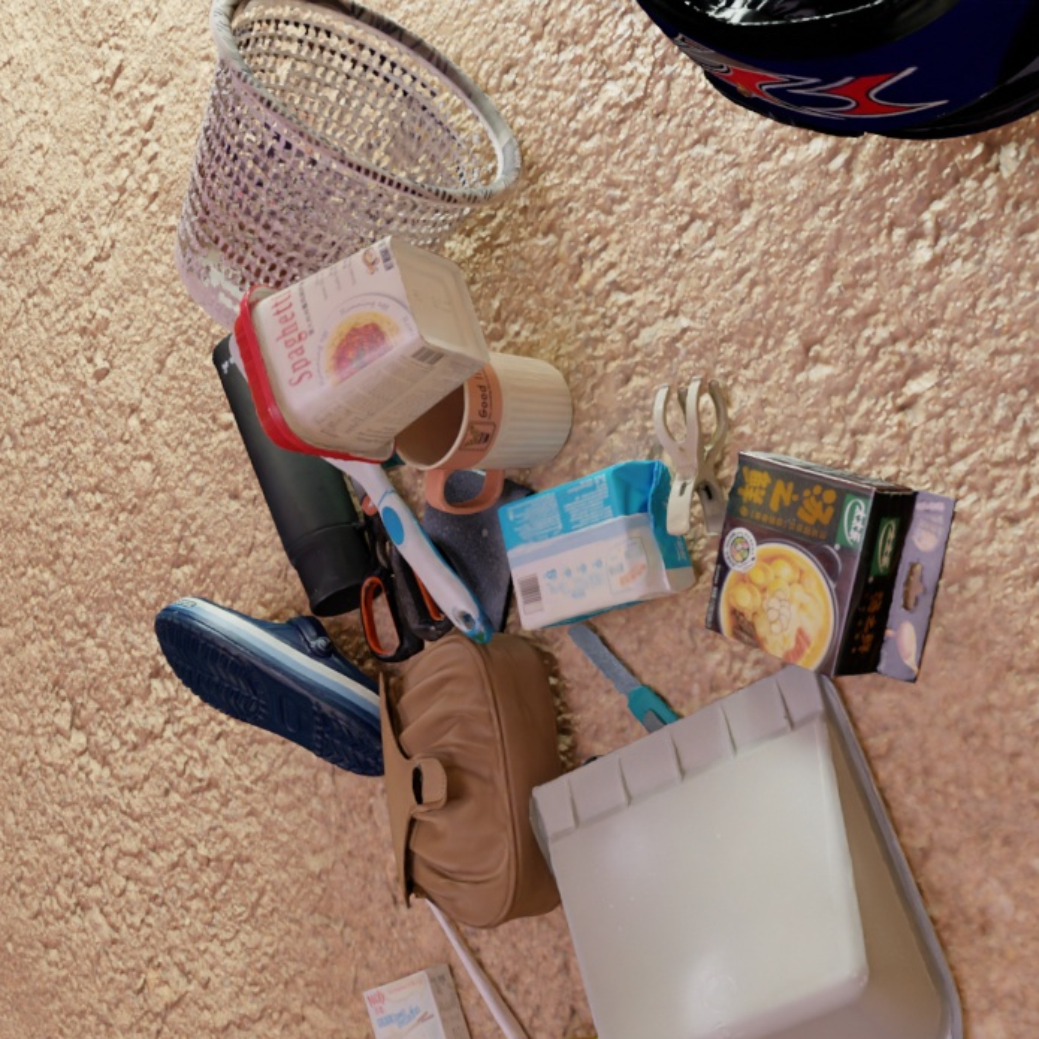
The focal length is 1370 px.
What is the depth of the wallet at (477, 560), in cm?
102.0
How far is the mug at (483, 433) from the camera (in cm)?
94.8
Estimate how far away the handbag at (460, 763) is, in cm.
97.2
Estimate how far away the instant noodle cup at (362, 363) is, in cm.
86.3
